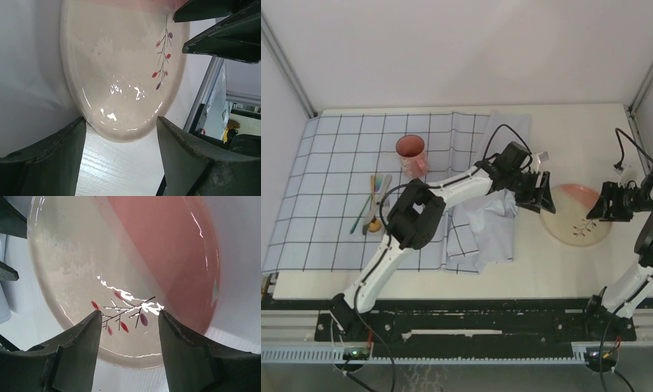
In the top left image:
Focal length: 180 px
> From fingertips to the plate @ (124, 69), what's the distance?
~0.051 meters
